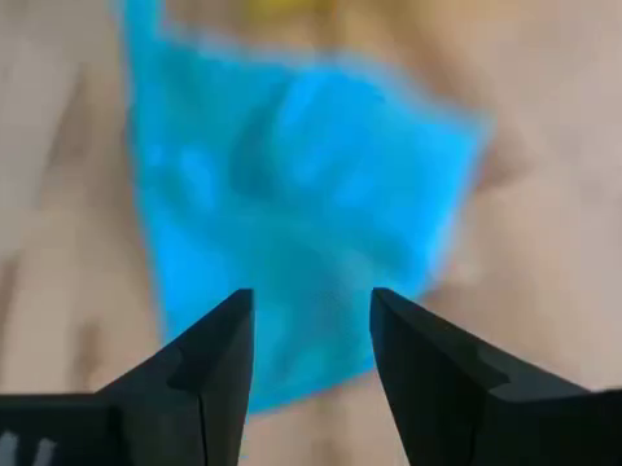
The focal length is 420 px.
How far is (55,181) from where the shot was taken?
0.904 feet

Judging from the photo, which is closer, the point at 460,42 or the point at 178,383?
the point at 178,383

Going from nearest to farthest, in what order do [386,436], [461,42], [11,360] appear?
[386,436], [11,360], [461,42]

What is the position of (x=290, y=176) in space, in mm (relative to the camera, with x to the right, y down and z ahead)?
(-13, -35, 262)

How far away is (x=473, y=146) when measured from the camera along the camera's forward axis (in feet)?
0.865

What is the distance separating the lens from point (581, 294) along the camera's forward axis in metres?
0.214

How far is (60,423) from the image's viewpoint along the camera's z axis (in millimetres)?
33

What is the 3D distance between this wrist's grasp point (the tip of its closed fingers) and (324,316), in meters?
0.110

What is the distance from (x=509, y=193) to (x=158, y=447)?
24.4cm

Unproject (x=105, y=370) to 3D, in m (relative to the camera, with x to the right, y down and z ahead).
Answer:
(-0.106, 0.071, 0.208)

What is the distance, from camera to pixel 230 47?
0.333 meters

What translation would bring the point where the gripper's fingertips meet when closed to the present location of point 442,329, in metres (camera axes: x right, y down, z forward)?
(0.024, 0.000, -0.027)

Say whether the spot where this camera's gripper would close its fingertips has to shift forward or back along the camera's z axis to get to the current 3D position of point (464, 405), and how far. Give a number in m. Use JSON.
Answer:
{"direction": "back", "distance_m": 0.044}

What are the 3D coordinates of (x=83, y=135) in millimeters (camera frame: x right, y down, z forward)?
(-168, -72, 297)

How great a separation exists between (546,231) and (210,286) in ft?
0.598

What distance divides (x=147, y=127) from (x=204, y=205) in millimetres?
87

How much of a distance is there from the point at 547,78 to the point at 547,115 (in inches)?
1.33

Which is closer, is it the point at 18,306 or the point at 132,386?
the point at 132,386

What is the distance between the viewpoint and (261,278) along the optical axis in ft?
0.754

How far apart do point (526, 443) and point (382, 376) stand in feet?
0.153

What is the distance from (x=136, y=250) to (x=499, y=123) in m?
0.236

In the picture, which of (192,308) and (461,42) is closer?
(192,308)

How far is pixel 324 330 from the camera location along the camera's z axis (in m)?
0.213

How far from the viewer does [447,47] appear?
311 millimetres

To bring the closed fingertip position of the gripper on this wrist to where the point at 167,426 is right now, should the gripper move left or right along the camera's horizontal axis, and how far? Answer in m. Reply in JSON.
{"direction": "left", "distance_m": 0.017}

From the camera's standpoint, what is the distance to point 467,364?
0.068 meters

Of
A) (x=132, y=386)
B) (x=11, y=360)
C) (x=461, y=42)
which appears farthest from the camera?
(x=461, y=42)
